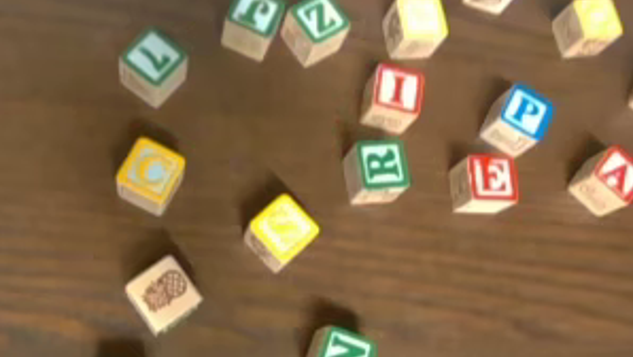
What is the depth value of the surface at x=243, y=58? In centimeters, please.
Around 45.1 cm.
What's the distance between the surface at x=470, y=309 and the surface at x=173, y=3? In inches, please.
Estimated: 10.8 in.
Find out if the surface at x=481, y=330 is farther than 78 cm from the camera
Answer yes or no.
No.
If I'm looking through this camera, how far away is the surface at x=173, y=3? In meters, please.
Close to 0.453 m.
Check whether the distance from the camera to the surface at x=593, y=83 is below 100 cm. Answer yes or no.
Yes.
